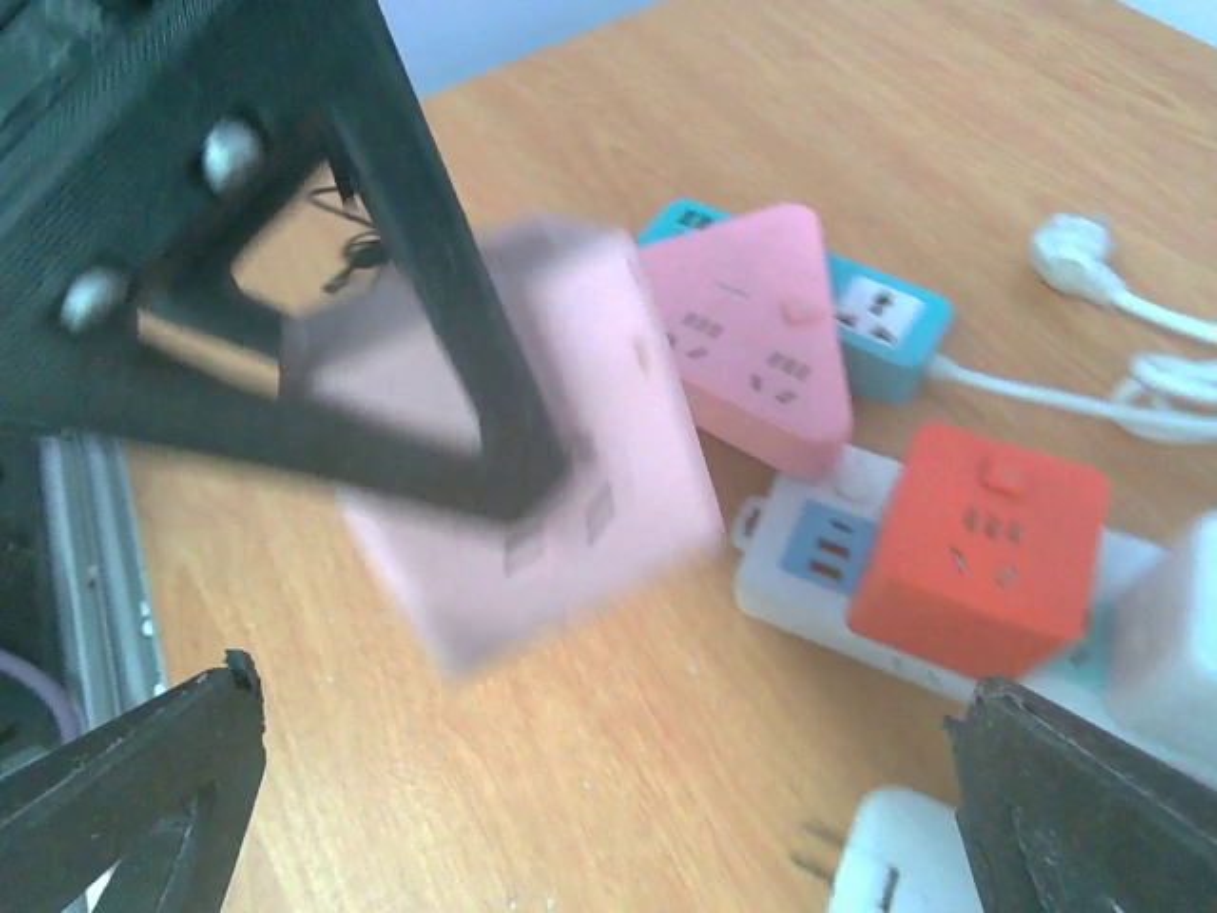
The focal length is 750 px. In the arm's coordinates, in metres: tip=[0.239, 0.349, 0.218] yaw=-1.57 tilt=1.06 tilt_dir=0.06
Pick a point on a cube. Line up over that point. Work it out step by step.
Cube: pixel (580, 453)
Spot straight below the gripper: (666, 874)
Offset right in the image ~ -0.005 m
Offset up in the image ~ 0.042 m
Image right, in the arm's axes = (cos(yaw), sin(yaw)) = (cos(-1.57), sin(-1.57)) = (0.001, -1.000)
Image up, in the arm's axes = (-sin(yaw), cos(yaw)) = (1.000, 0.001)
Move = offset right * image right + offset up * image up = -0.005 * (0.001, -1.000) + 0.042 * (1.000, 0.001) = (0.042, 0.005) m
New position = tip + move = (0.239, 0.349) + (0.042, 0.005) = (0.281, 0.354) m
Distance to move = sqrt(0.042**2 + 0.005**2) = 0.042 m
Lined up already (within 0.02 m)? 0.042 >= 0.02, so no
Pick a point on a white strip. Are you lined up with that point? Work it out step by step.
White strip: pixel (809, 552)
Spot straight below the gripper: (666, 874)
Offset right in the image ~ 0.060 m
Offset up in the image ~ 0.107 m
Image right, in the arm's axes = (cos(yaw), sin(yaw)) = (cos(-1.57), sin(-1.57)) = (0.001, -1.000)
Image up, in the arm's axes = (-sin(yaw), cos(yaw)) = (1.000, 0.001)
Move = offset right * image right + offset up * image up = 0.060 * (0.001, -1.000) + 0.107 * (1.000, 0.001) = (0.107, -0.060) m
New position = tip + move = (0.239, 0.349) + (0.107, -0.060) = (0.346, 0.289) m
Distance to move = sqrt(0.107**2 + (-0.060)**2) = 0.123 m
Lined up (within 0.02 m)? 0.123 >= 0.02, so no
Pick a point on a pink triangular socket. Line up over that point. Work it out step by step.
Pink triangular socket: pixel (761, 333)
Spot straight below the gripper: (666, 874)
Offset right in the image ~ 0.049 m
Offset up in the image ~ 0.192 m
Image right, in the arm's axes = (cos(yaw), sin(yaw)) = (cos(-1.57), sin(-1.57)) = (0.001, -1.000)
Image up, in the arm's axes = (-sin(yaw), cos(yaw)) = (1.000, 0.001)
Move = offset right * image right + offset up * image up = 0.049 * (0.001, -1.000) + 0.192 * (1.000, 0.001) = (0.192, -0.049) m
New position = tip + move = (0.239, 0.349) + (0.192, -0.049) = (0.431, 0.300) m
Distance to move = sqrt(0.192**2 + (-0.049)**2) = 0.198 m
Lined up already (within 0.02 m)? 0.198 >= 0.02, so no
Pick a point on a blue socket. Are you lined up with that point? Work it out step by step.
Blue socket: pixel (892, 320)
Spot straight below the gripper: (666, 874)
Offset right in the image ~ 0.115 m
Offset up in the image ~ 0.222 m
Image right, in the arm's axes = (cos(yaw), sin(yaw)) = (cos(-1.57), sin(-1.57)) = (0.001, -1.000)
Image up, in the arm's axes = (-sin(yaw), cos(yaw)) = (1.000, 0.001)
Move = offset right * image right + offset up * image up = 0.115 * (0.001, -1.000) + 0.222 * (1.000, 0.001) = (0.222, -0.115) m
New position = tip + move = (0.239, 0.349) + (0.222, -0.115) = (0.461, 0.234) m
Distance to move = sqrt(0.222**2 + (-0.115)**2) = 0.250 m
Lined up (within 0.02 m)? 0.250 >= 0.02, so no
